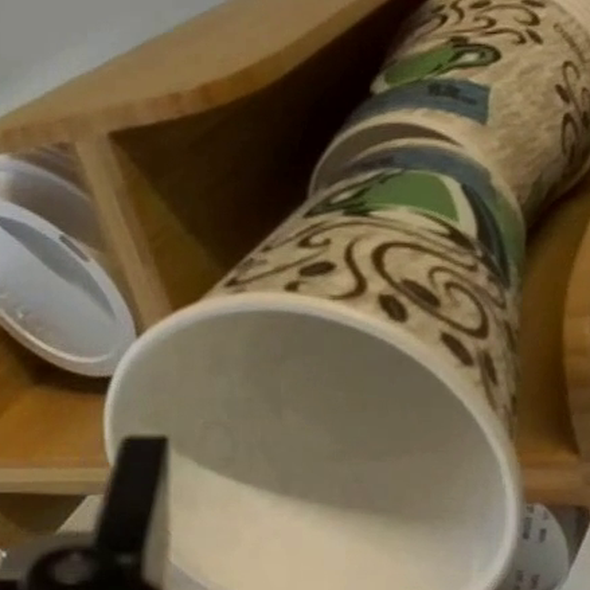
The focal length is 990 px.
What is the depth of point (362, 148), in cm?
27.9
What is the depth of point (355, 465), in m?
0.225
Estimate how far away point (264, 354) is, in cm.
21.5
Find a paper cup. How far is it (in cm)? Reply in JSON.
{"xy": [319, 383], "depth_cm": 22.4}
